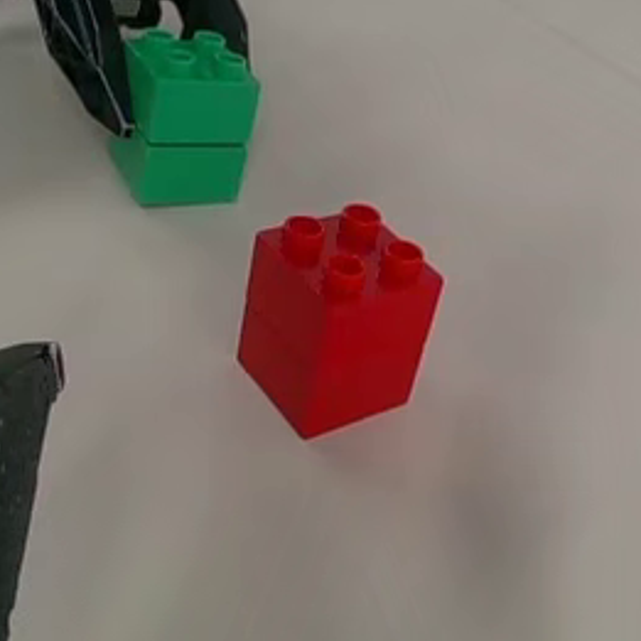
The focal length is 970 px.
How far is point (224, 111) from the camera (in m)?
0.272
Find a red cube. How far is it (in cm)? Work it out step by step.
Pixel: (335, 315)
Opposite edges: (320, 435), (358, 205)
Span in the image = sqrt((358 - 320)**2 + (435 - 205)**2) = 233 px
True span ~ 5.2 cm
Distance = focal length * true span / span in the image = 970 * 5.2 / 233 = 21.6 cm
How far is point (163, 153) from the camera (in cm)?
27.1
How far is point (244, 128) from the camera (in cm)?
27.8
